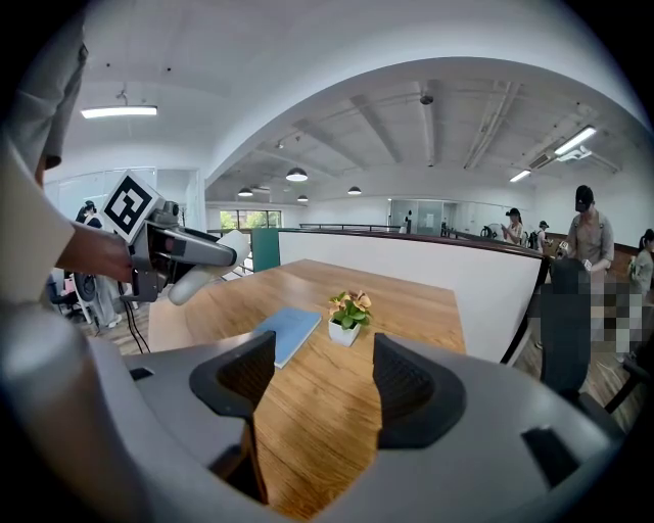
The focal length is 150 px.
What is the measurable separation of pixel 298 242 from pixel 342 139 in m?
4.125

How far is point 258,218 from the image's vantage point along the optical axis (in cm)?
533.4

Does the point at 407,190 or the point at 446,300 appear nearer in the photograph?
the point at 446,300

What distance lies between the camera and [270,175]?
5145mm

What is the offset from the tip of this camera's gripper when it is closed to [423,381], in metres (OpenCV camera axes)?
(0.042, -0.007, -0.064)

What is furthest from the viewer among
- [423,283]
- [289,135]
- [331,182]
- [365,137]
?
[331,182]

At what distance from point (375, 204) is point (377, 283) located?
550.6cm

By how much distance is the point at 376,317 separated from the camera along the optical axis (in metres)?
0.483

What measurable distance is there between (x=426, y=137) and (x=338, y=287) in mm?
4738

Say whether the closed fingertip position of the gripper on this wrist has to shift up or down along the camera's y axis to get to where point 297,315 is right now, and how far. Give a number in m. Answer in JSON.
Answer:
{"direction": "down", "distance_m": 0.129}

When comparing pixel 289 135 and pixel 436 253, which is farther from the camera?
pixel 289 135

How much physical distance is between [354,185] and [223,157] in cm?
490.8

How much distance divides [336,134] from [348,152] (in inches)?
37.27

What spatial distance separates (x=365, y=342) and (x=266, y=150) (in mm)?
5033

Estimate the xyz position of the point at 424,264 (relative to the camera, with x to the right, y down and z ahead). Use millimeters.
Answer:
(496, 29, 719)

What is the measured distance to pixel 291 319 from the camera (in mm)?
448

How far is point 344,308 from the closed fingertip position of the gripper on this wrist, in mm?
244

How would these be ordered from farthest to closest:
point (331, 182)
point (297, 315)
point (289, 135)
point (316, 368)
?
point (331, 182) > point (289, 135) > point (297, 315) > point (316, 368)

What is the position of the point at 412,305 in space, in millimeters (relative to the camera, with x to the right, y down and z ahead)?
(326, 185, 540)

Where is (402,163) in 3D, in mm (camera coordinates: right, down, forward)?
(2722, -3492, 4846)

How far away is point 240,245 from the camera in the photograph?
200 millimetres

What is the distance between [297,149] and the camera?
394.9 centimetres

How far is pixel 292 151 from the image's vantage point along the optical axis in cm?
403.6

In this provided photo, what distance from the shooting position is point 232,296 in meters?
0.577

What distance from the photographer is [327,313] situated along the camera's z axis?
0.506 meters

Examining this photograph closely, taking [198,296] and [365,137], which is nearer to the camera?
[198,296]

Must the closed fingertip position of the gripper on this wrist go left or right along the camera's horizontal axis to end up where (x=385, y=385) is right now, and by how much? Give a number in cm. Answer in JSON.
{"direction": "right", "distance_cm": 3.8}
